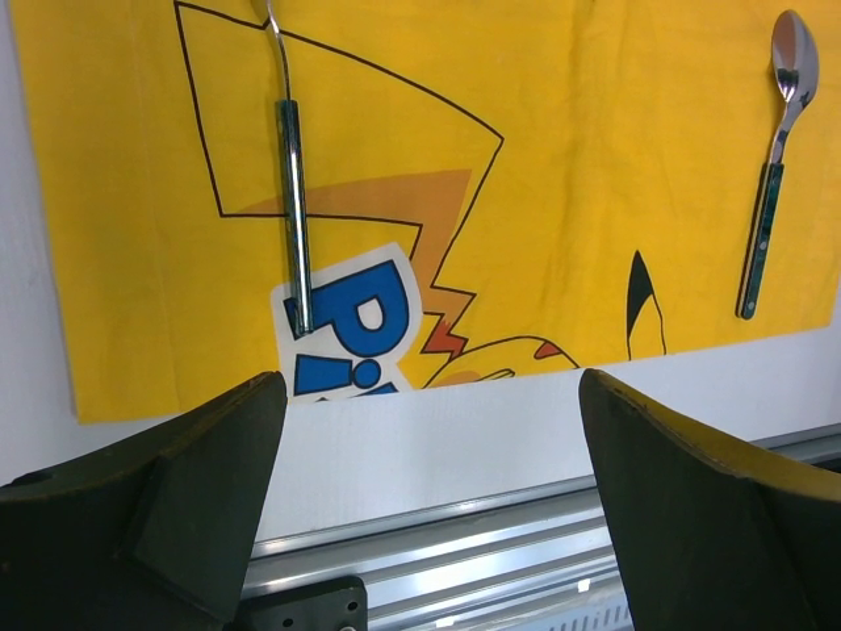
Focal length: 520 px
Suppose someone mistakenly exchanged the positions of the spoon at (x=769, y=184) and the fork at (x=292, y=197). Would the fork at (x=292, y=197) end up on the right or left of the spoon at (x=769, y=184) from this camera's view? -> Right.
Would a student be correct in claiming the camera is closer to the fork at (x=292, y=197) than to the spoon at (x=769, y=184)? -> Yes.
If this photo were printed on thin paper and held up to a light, would the fork at (x=292, y=197) look to the right or left of the spoon at (x=769, y=184) when seen from the front? -> Left.
